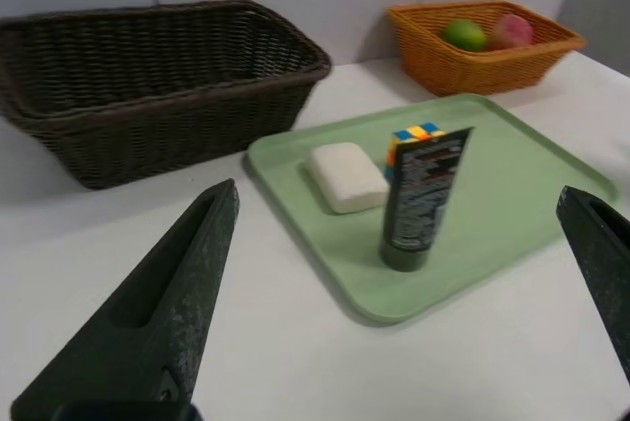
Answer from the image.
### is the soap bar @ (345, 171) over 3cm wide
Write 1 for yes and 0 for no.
1

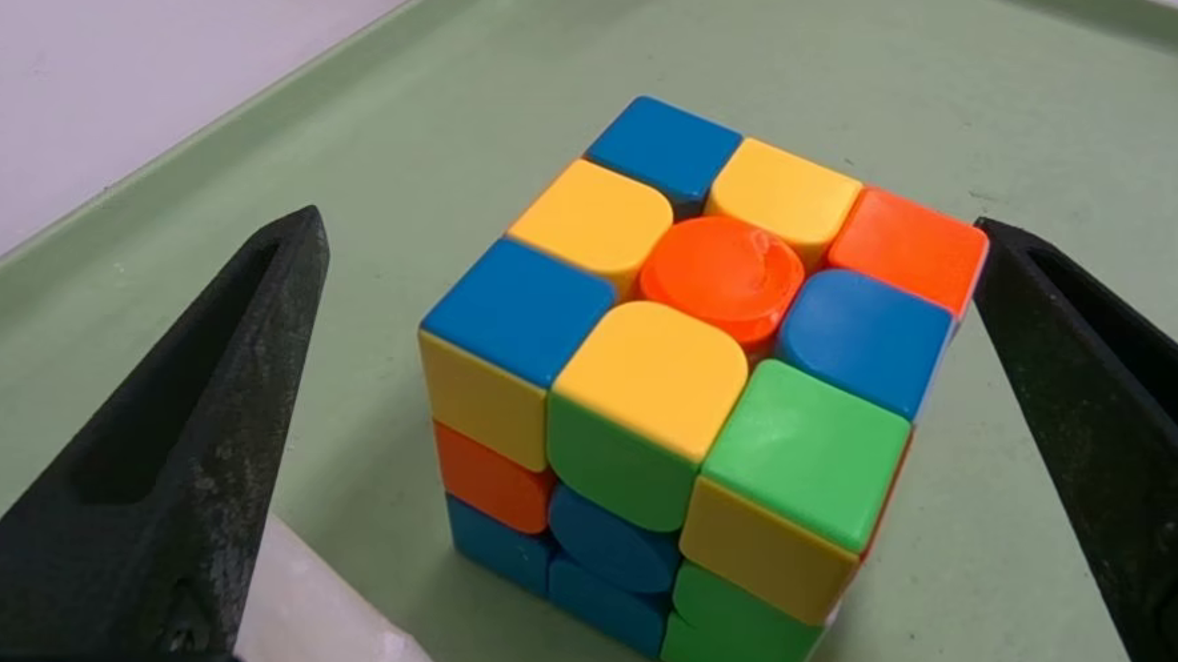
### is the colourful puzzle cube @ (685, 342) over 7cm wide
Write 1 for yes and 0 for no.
0

